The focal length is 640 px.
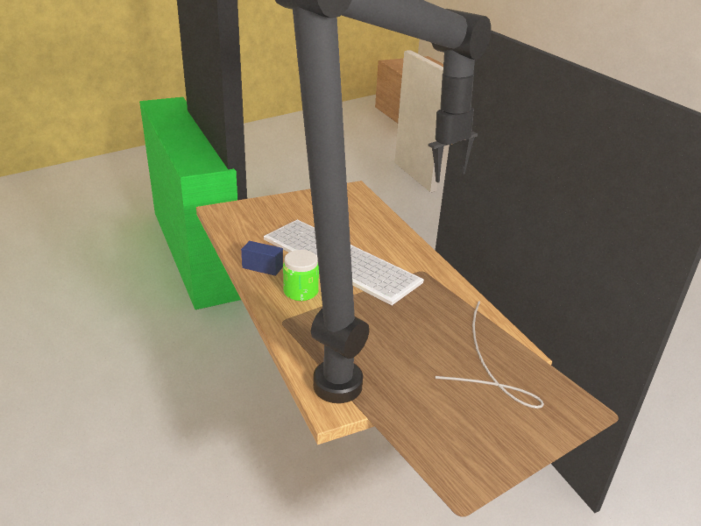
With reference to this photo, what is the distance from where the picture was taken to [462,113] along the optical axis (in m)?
1.21

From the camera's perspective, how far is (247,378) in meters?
2.25

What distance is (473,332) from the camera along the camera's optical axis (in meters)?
1.42

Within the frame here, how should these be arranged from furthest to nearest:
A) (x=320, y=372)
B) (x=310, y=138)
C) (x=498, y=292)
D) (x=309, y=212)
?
(x=498, y=292) → (x=309, y=212) → (x=320, y=372) → (x=310, y=138)

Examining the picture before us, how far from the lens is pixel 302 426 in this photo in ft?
6.80

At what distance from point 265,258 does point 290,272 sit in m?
0.13

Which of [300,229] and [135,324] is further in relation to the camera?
[135,324]

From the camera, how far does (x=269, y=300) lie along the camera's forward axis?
150.1 cm

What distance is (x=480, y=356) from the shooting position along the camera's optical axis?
135.5 centimetres

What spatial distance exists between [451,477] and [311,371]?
14.13 inches

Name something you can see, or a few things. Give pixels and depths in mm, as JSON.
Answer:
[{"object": "keyboard", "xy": [364, 264], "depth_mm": 1618}, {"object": "jar", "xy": [300, 275], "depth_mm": 1458}, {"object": "block", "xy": [262, 258], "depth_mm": 1571}]

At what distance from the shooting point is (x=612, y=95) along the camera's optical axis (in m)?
1.49

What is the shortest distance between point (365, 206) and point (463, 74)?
0.79 m

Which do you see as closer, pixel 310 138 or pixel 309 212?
pixel 310 138

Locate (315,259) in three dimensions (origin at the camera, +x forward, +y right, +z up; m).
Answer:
(1.481, -0.080, 0.009)

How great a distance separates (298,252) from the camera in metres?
1.50

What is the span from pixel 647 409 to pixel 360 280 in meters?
1.28

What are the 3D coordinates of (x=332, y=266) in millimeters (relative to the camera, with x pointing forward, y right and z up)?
(1056, -30, -7)
